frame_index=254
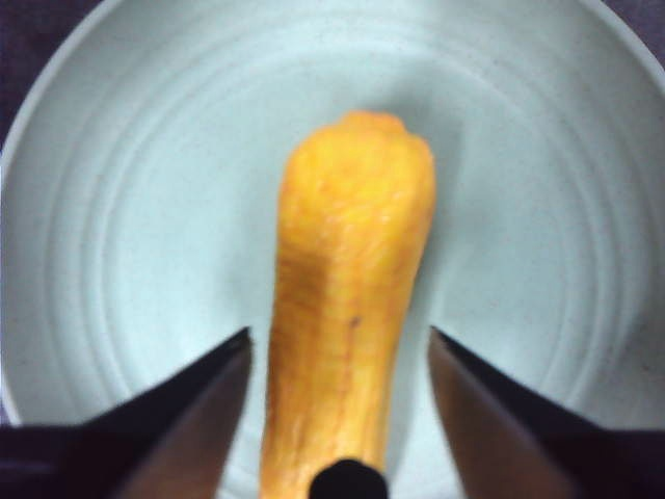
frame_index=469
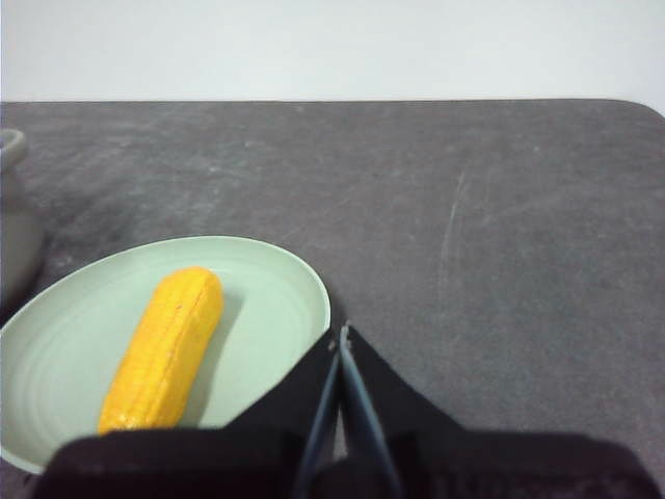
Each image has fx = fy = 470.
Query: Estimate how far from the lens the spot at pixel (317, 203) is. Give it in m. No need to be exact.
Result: 0.47 metres
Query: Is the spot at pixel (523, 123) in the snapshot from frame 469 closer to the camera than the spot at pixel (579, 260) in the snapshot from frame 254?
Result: no
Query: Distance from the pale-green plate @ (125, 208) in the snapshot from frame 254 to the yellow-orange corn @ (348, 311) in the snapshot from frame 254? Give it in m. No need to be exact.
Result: 0.08 metres
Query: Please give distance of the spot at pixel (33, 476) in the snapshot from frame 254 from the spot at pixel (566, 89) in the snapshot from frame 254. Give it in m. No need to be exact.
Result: 0.14 metres
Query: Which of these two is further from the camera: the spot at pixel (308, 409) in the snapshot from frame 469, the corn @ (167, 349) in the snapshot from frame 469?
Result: the corn @ (167, 349) in the snapshot from frame 469
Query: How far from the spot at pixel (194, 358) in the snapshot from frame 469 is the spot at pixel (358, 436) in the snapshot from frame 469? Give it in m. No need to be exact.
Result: 0.19 metres
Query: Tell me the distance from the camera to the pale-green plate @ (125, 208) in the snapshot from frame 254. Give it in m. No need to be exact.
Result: 0.15 metres
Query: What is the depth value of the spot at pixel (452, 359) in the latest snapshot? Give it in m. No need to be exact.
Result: 0.29 metres
